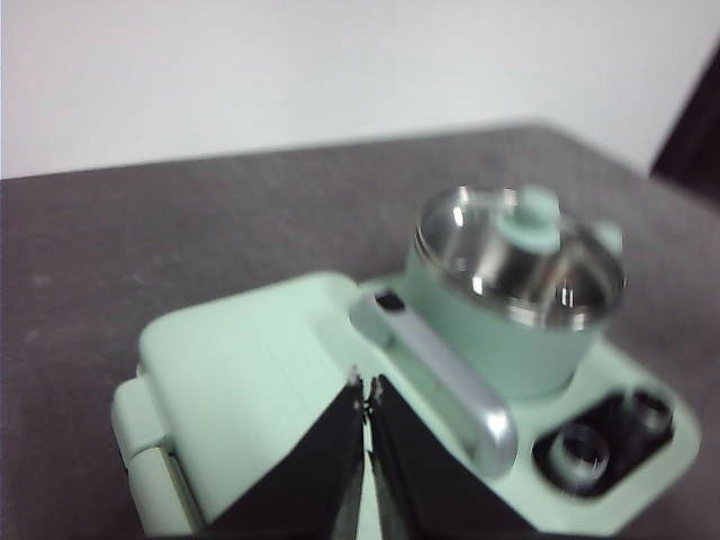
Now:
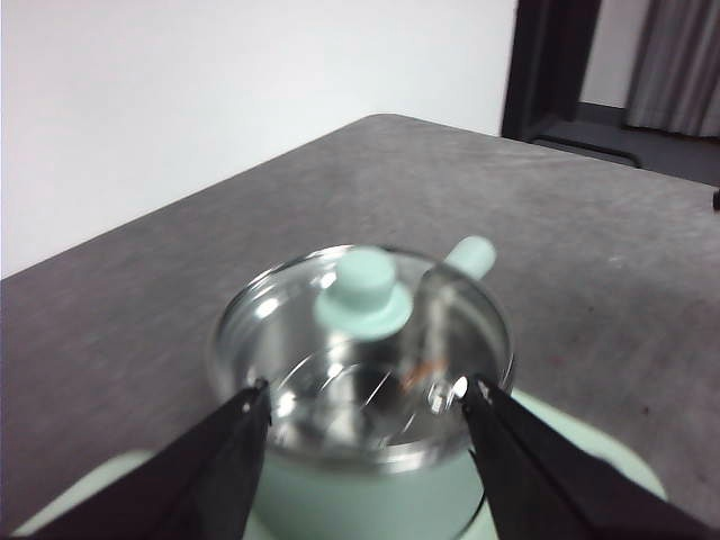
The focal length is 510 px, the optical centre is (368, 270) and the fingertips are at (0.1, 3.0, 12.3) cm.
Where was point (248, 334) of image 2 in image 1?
[438, 225]
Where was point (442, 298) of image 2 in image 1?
[572, 254]
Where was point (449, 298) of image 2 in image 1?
[578, 255]
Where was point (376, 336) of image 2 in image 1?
[531, 248]
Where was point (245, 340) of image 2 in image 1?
[437, 228]
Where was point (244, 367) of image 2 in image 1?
[432, 245]
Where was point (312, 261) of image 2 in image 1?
[496, 193]
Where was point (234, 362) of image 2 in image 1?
[428, 237]
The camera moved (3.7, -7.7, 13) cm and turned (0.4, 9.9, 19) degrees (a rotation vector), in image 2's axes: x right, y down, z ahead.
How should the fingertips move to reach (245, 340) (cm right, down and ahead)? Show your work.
Match in image 1: (437, 228)
Lens distortion: small
With the camera's turn undone = (437, 228) rotated by (-0.4, -9.9, -19) degrees = (333, 226)
Disparity in y = 226 - 340 = -114 px
Pixels from centre = 226 - 270 = -44 px
Depth = (focal length * move down - pixels from centre * move ahead) / disparity = (510 * (-7.7) - (-44) * 13) / (-114) = (-3927 - (-572)) / (-114) = -3355 / (-114) = 29.4 cm
Right of the camera = (x - centre x) * depth / focal length = (245 - 368) * 29.4 / 510 = -7.1 cm
Down from the camera = (y - centre y) * depth / focal length = (340 - 270) * 29.4 / 510 = 4.0 cm
Offset = (right, down, depth) - fingertips = (-7.1, 4.0, 29.4) - (0.1, 3.0, 12.3) = (-7.2, 1.0, 17.1) cm
Between the fingers? no
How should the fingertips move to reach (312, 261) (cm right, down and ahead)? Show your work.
Match in image 1: (496, 193)
Lens distortion: small
With the camera's turn undone = (496, 193) rotated by (-0.4, -9.9, -19) degrees = (376, 176)
Disparity in y = 176 - 261 = -85 px
Pixels from centre = 176 - 270 = -94 px
Depth = (focal length * move down - pixels from centre * move ahead) / disparity = (510 * (-7.7) - (-94) * 13) / (-85) = (-3927 - (-1222)) / (-85) = -2705 / (-85) = 31.8 cm
Right of the camera = (x - centre x) * depth / focal length = (312 - 368) * 31.8 / 510 = -3.5 cm
Down from the camera = (y - centre y) * depth / focal length = (261 - 270) * 31.8 / 510 = -0.6 cm
Offset = (right, down, depth) - fingertips = (-3.5, -0.6, 31.8) - (0.1, 3.0, 12.3) = (-3.6, -3.6, 19.5) cm
Between the fingers? no
